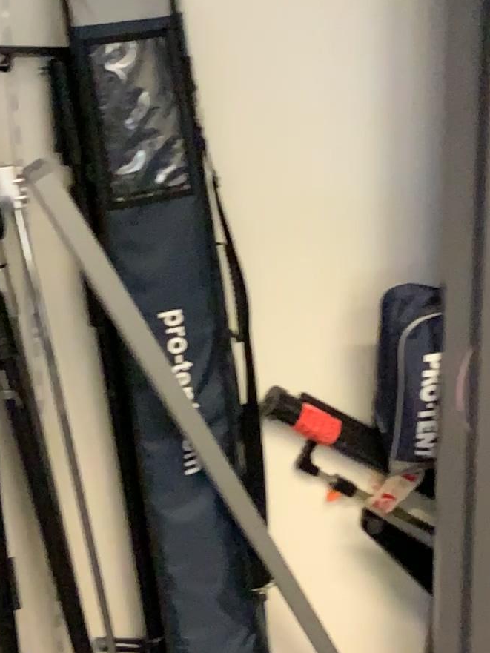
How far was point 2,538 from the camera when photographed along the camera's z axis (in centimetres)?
195

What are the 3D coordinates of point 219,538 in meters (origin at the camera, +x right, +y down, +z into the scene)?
(-0.04, 0.35, 1.95)

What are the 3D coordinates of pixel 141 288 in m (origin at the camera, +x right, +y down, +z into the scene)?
(-0.15, -0.06, 1.77)

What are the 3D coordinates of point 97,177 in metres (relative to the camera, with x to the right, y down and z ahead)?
(-0.22, -0.22, 1.77)

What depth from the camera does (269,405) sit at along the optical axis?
210cm

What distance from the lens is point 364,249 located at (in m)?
2.08

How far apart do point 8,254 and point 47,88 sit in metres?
0.27

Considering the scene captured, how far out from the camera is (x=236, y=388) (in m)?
2.01

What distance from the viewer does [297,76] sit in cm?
196

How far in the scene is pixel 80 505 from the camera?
2045 mm

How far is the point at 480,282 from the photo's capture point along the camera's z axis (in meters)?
1.82

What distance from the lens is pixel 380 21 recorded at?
1.97 meters

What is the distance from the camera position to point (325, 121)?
2.00 m
